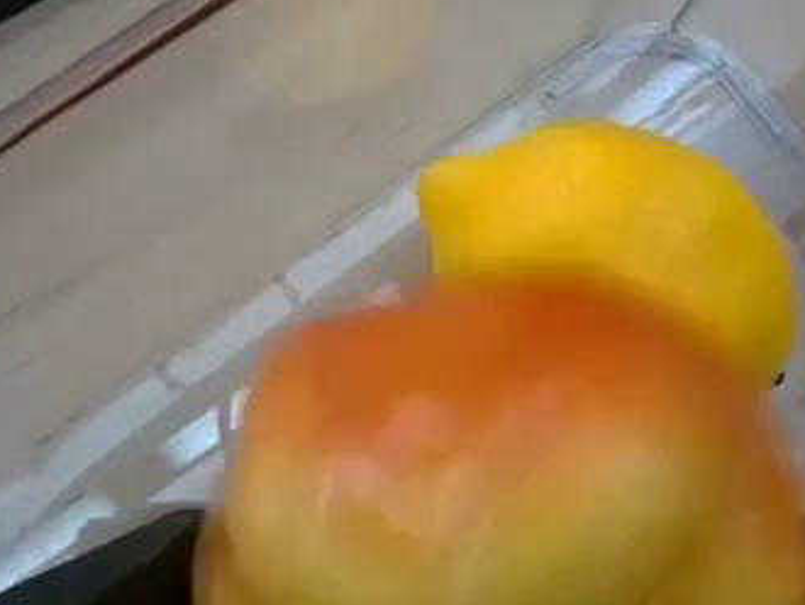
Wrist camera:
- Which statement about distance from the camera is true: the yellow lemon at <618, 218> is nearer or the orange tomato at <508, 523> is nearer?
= the orange tomato is nearer
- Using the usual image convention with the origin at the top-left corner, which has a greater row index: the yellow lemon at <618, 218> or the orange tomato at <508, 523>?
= the orange tomato
